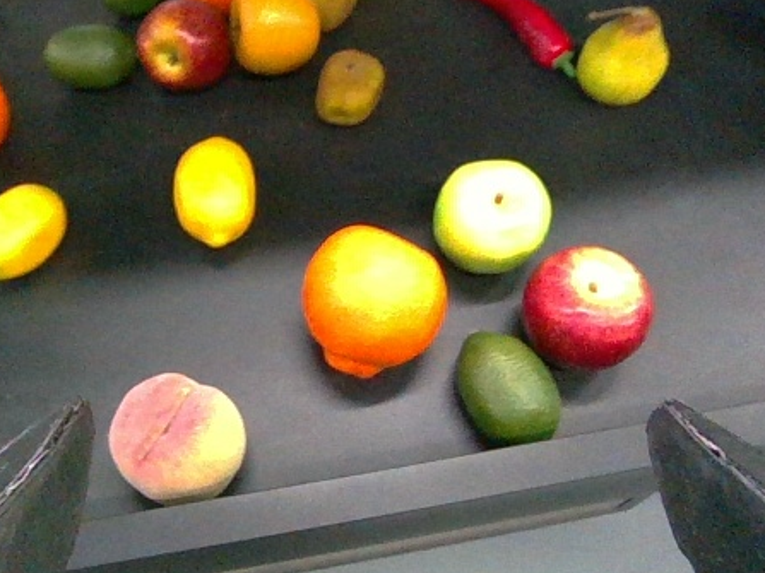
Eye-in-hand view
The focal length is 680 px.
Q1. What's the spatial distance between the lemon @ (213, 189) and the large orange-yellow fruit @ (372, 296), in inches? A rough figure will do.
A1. 6 in.

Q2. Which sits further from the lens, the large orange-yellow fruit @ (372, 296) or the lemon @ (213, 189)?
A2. The lemon.

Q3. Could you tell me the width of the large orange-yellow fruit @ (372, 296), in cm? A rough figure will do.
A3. 10 cm.

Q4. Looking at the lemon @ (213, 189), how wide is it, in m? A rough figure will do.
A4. 0.06 m.

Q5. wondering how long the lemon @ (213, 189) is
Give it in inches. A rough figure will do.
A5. 4 in.

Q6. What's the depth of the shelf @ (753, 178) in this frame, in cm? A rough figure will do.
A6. 56 cm.

